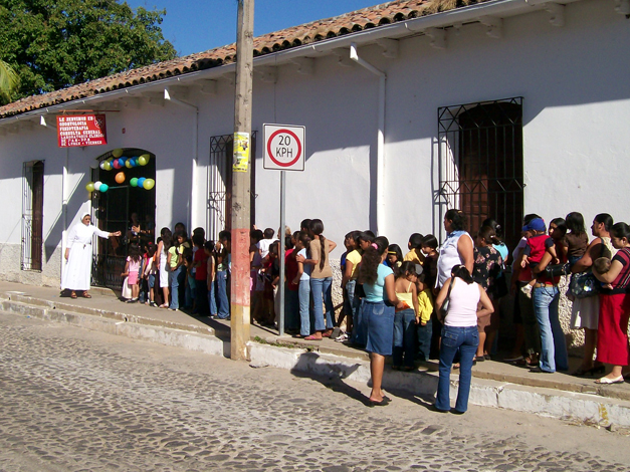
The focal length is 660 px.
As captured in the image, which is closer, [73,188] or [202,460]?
[202,460]

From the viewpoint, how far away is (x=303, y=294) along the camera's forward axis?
8825 millimetres

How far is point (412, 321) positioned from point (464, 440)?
1.83m

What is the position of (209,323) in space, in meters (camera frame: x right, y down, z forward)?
(-1.60, 1.33, 10.07)

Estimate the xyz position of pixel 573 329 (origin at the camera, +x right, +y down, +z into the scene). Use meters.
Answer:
(2.85, 1.04, 7.24)

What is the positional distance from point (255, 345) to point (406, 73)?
4.19m

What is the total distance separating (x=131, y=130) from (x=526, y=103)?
28.9 ft

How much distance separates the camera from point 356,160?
969 centimetres

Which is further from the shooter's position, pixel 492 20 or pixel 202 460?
pixel 492 20

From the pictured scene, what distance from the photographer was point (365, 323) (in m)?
6.50

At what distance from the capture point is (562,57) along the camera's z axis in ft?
24.8

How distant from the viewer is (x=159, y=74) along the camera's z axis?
469 inches

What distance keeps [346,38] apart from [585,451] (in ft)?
19.9

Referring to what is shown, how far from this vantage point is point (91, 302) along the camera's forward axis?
12.8 m

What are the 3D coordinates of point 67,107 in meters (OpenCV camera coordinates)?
(-5.26, -2.73, 14.21)

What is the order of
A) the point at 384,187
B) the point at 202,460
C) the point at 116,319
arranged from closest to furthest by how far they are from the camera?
the point at 202,460 → the point at 384,187 → the point at 116,319

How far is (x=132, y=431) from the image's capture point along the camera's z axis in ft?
17.8

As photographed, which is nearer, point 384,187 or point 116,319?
point 384,187

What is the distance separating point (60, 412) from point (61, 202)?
10.7 meters

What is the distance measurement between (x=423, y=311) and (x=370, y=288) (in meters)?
1.14

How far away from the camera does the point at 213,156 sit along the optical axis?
11985mm

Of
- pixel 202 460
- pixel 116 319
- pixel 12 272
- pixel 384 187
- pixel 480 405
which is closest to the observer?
pixel 202 460

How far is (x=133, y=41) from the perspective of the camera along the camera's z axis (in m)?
27.7
